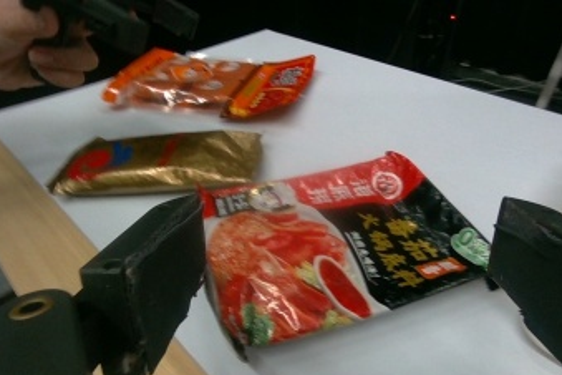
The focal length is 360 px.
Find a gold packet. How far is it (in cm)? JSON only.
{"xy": [178, 161], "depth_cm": 33.6}
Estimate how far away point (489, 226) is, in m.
0.309
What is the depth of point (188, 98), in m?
0.467
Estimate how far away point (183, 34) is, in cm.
33.5
